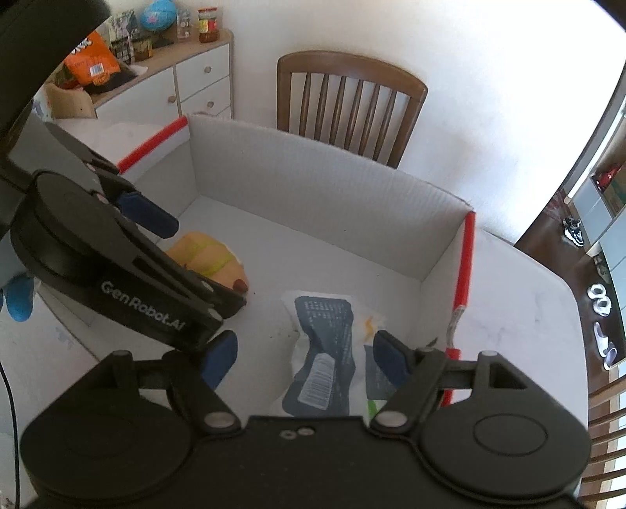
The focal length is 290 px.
> What's the camera depth reading for the white drawer cabinet @ column 188, row 87? In mm, please.
About 710 mm.
> The packet @ column 325, row 352 vs the box floor @ column 320, row 258, which is nearer the lens?
The packet.
> From the camera's viewpoint, is the hot dog @ column 208, row 258 closer in than the spot at column 144, row 220? (Y/N)
N.
> I'd like to know which is nearer the camera: the spot at column 162, row 64 or the spot at column 191, row 306.
The spot at column 191, row 306.
